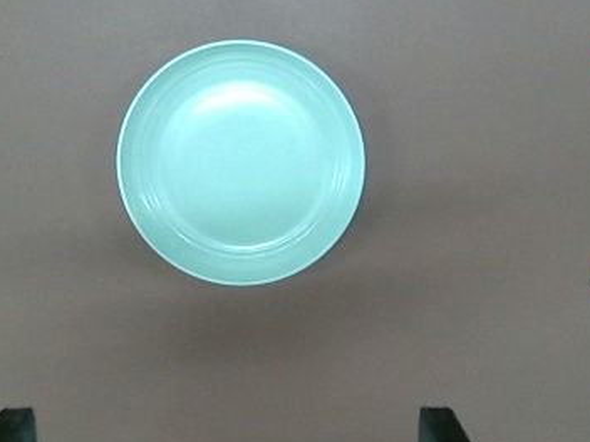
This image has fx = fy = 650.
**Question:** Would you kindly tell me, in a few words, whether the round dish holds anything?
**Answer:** No, it's empty

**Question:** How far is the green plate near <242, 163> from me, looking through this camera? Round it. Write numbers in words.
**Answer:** fifty-three centimetres

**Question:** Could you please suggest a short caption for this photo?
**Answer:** Mint-green plate on a brownish-grey surface

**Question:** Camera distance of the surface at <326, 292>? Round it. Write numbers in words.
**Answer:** fifty-seven centimetres

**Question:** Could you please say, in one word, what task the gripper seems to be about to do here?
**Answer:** Grasping

